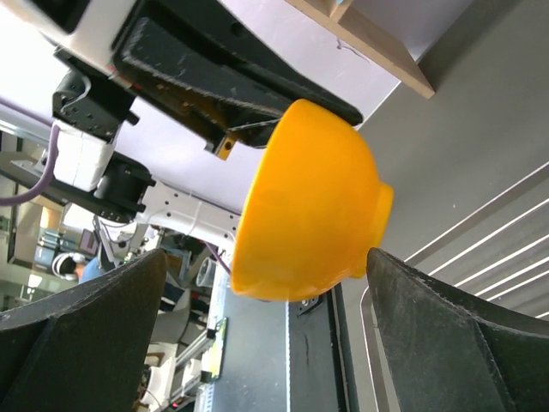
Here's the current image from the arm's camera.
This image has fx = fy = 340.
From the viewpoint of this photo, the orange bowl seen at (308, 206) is 13.8 centimetres away.
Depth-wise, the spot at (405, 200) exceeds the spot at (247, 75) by 32.5 centimetres.
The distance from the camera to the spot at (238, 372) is 77.3 centimetres.
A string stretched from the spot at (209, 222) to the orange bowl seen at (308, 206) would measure 45.4 centimetres.
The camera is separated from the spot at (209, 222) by 57.3 centimetres.
